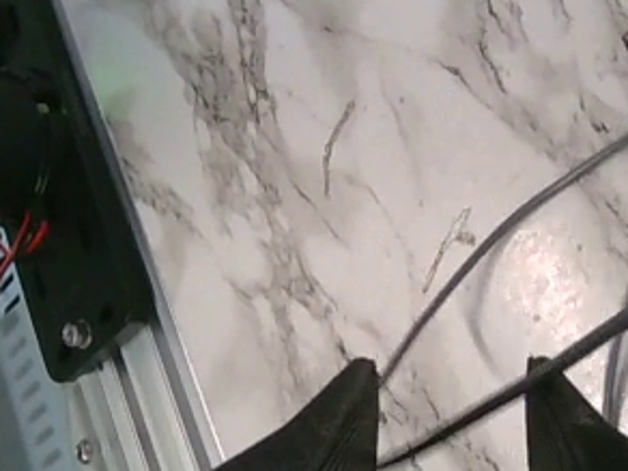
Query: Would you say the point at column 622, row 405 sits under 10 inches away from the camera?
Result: yep
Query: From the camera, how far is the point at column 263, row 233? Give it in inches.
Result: ~11.8 inches
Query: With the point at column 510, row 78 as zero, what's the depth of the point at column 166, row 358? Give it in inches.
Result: ~4.3 inches
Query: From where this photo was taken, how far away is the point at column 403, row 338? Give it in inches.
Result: ~10.0 inches
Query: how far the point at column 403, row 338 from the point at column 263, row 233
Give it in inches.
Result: ~2.8 inches
